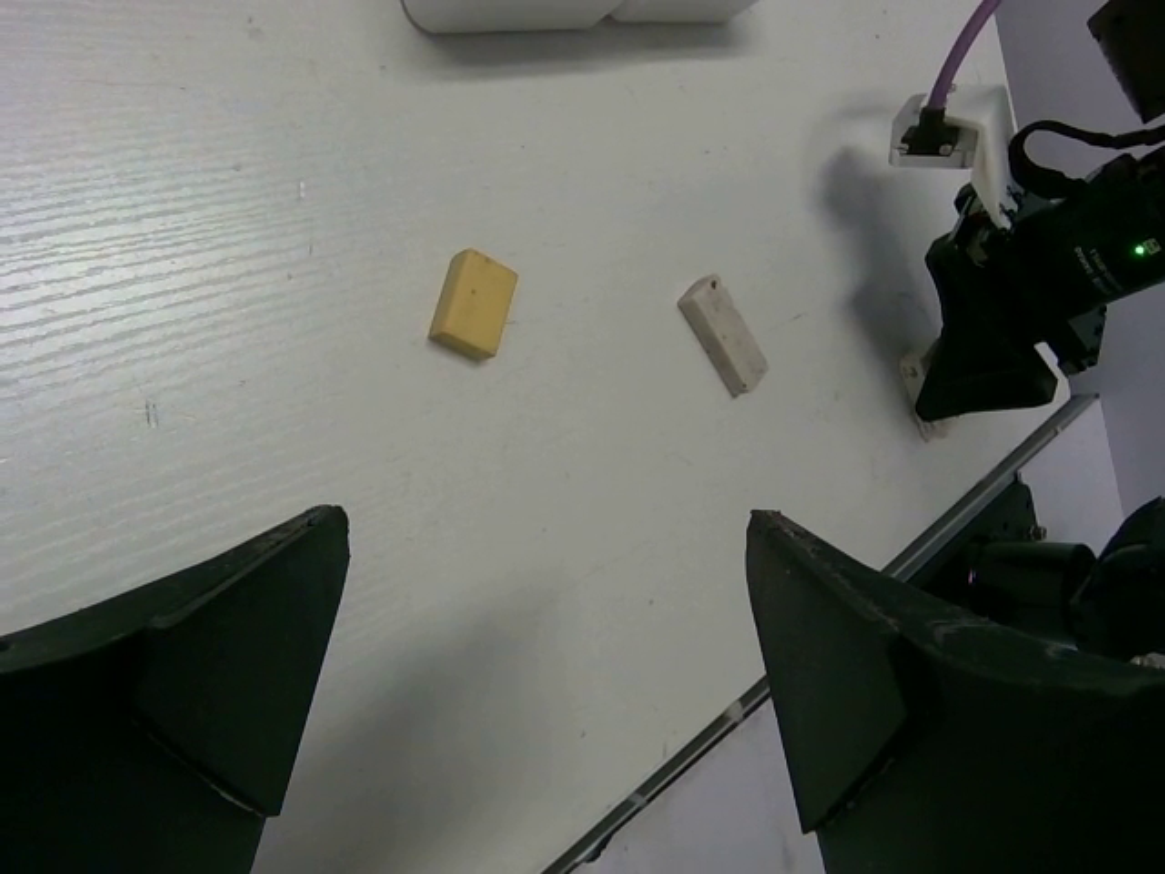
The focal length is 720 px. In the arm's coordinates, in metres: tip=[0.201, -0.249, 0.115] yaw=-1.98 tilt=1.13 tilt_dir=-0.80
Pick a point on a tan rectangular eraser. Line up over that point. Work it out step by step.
Tan rectangular eraser: at (476, 301)
Going straight down, the gripper lands at: (354, 523)
Offset right in the image ≈ 0.033 m
Offset up in the image ≈ 0.077 m
Image right, in the arm's axes = (cos(yaw), sin(yaw)) = (cos(-1.98), sin(-1.98)) = (-0.398, -0.917)
Image up, in the arm's axes = (-sin(yaw), cos(yaw)) = (0.917, -0.398)
Move = offset right * image right + offset up * image up = 0.033 * (-0.398, -0.917) + 0.077 * (0.917, -0.398) = (0.057, -0.061) m
Goal = tip + move = (0.201, -0.249) + (0.057, -0.061) = (0.258, -0.310) m
Distance to move = sqrt(0.057^2 + (-0.061)^2) = 0.083 m
Lined up before the move (within 0.02 m)? 0.083 >= 0.02, so no
